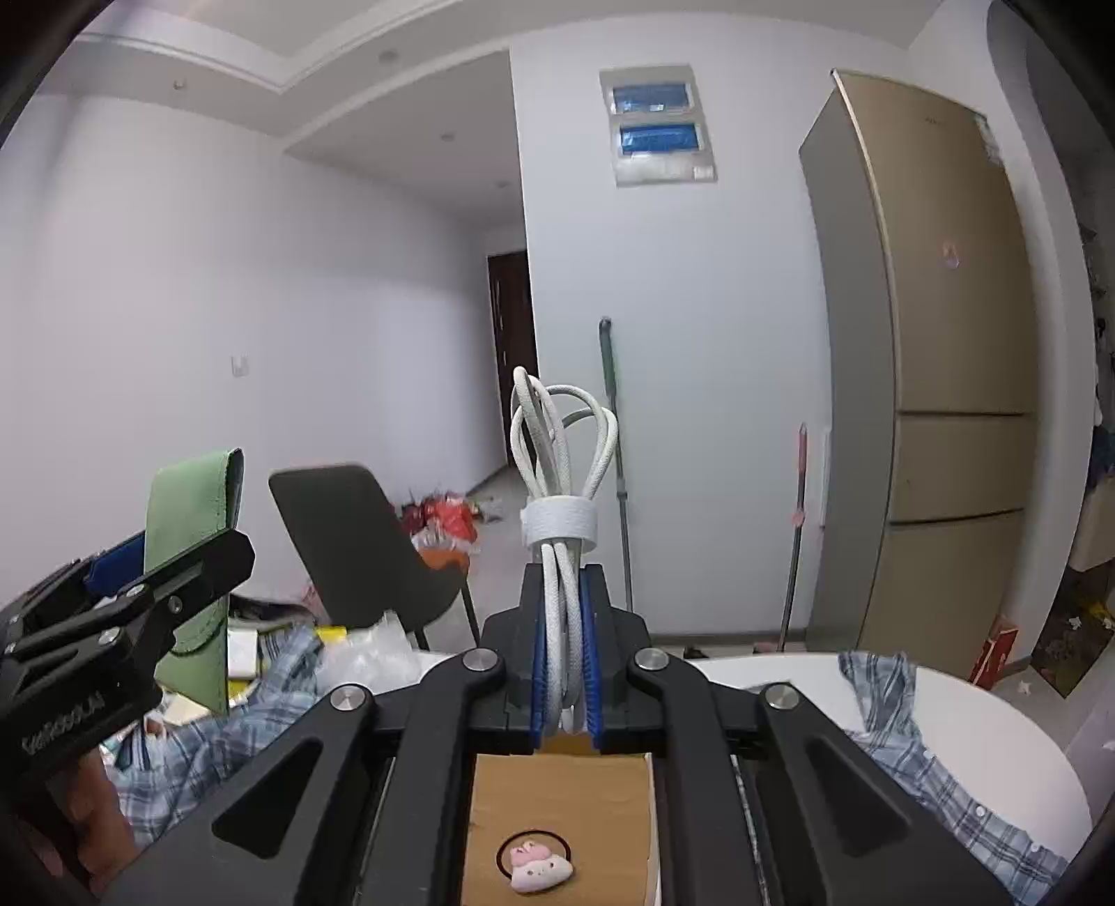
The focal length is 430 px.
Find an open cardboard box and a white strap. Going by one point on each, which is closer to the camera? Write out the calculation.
Open cardboard box: pixel (557, 802), depth ≈ 28.4 cm
White strap: pixel (559, 525), depth ≈ 11.5 cm
Comparison: 11.5 < 28.4
Closer to the camera: white strap
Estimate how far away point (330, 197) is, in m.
1.83
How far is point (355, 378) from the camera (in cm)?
221.8
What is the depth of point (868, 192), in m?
0.60
